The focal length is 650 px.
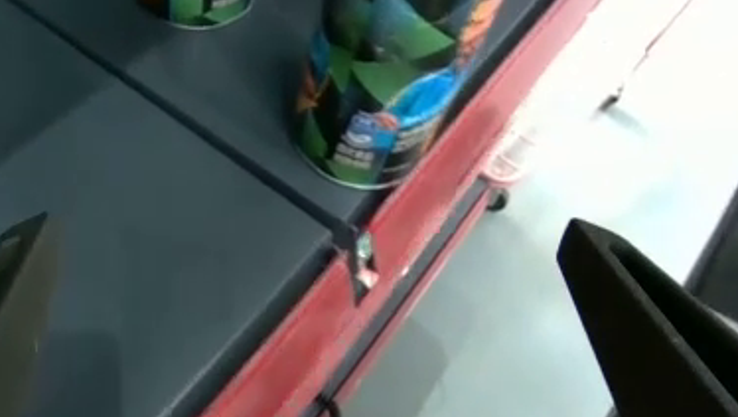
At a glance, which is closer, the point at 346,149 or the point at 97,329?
the point at 97,329

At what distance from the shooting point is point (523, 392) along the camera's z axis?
133.2 centimetres

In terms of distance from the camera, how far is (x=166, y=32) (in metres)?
0.34

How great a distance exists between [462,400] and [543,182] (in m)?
0.61

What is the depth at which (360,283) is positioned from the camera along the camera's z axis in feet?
1.00

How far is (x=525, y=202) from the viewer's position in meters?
1.61

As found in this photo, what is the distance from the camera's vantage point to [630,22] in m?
1.42

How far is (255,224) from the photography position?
28.4 cm

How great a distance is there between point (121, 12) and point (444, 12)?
18.7cm

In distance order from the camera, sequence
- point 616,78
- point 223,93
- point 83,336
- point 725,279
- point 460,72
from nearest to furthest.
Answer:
1. point 83,336
2. point 460,72
3. point 223,93
4. point 725,279
5. point 616,78

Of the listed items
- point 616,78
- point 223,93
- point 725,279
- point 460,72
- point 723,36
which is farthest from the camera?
point 723,36

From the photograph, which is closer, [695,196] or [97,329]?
[97,329]

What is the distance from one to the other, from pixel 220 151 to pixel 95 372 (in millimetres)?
122

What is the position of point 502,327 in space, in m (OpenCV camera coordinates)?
(0.273, 0.252, 1.405)

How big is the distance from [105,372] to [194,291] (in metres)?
0.05

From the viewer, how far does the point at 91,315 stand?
0.24 m

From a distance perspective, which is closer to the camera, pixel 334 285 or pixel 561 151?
pixel 334 285

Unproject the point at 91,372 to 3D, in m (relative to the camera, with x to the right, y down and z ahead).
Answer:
(-0.104, 0.062, 0.227)

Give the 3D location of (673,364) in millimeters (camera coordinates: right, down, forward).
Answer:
(43, 23, 100)

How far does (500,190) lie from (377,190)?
1284 millimetres

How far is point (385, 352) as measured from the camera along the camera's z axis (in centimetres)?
128.9

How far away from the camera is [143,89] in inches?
12.31

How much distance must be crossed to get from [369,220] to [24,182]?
6.13 inches
